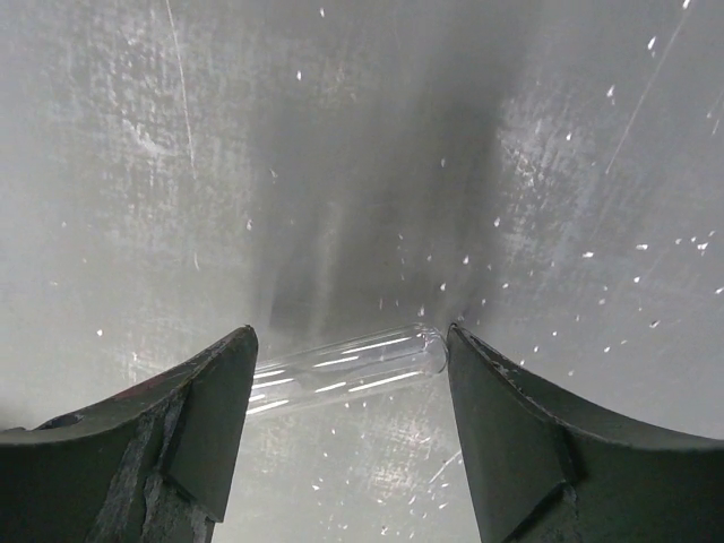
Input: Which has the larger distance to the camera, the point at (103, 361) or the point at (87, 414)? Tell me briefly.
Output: The point at (103, 361).
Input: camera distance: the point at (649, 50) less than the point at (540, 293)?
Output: Yes
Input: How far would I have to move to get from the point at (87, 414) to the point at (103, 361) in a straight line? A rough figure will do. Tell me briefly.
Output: Around 11 cm, point to point.
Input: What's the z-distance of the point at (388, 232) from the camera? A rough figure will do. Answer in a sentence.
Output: I'd say 14 cm.
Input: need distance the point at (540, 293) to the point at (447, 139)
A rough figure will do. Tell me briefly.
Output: Estimated: 6 cm.
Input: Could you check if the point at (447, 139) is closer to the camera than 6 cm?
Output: No
